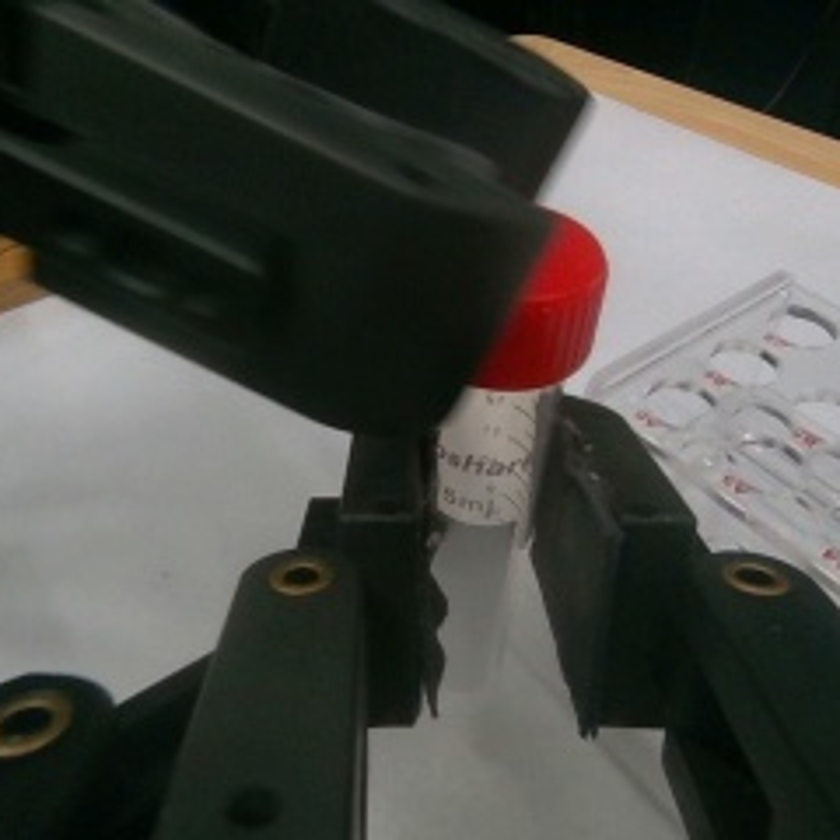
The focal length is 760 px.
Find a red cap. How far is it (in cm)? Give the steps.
Pixel: (547, 341)
Edges: (520, 391), (594, 237)
Size in pixels = √((594 − 520)² + (391 − 237)²) = 171 px
Actual size ≈ 1.6 cm
Distance from the camera = focal length × actual size ÷ size in pixels = 760 × 1.6 ÷ 171 = 7.1 cm
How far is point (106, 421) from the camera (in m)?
0.284
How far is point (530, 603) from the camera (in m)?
0.222
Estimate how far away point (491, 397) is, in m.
0.071
